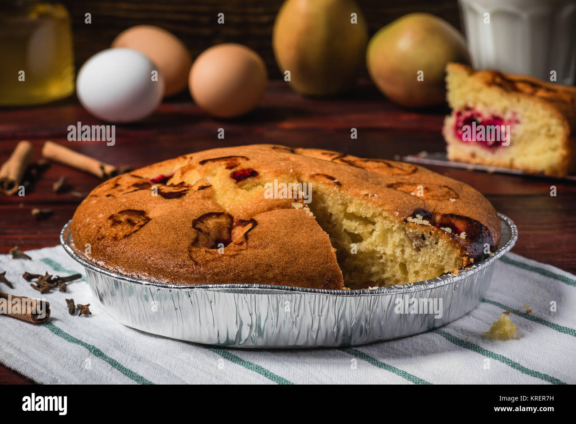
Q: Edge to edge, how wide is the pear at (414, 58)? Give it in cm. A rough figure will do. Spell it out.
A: seven centimetres
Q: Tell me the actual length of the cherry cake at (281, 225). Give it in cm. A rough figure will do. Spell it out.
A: nineteen centimetres
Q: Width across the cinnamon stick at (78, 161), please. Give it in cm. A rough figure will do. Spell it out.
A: one centimetre
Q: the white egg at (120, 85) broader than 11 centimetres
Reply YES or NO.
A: NO
